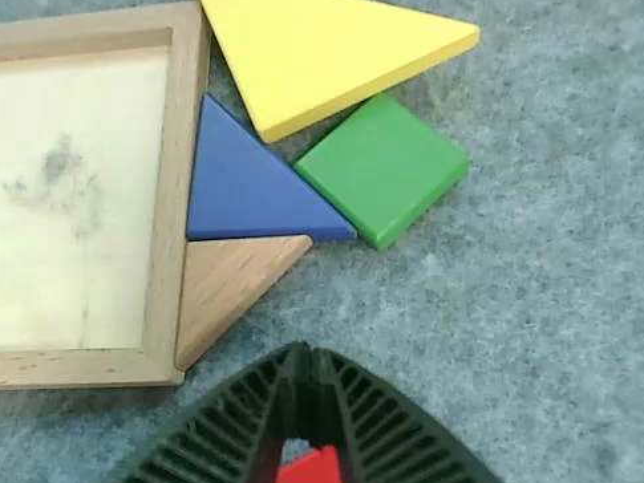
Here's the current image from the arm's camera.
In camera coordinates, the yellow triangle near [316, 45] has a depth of 17.2 centimetres.
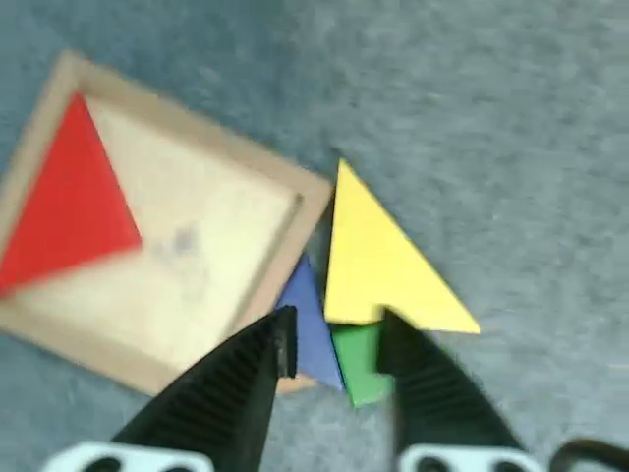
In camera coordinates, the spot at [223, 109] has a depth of 19.1 centimetres.
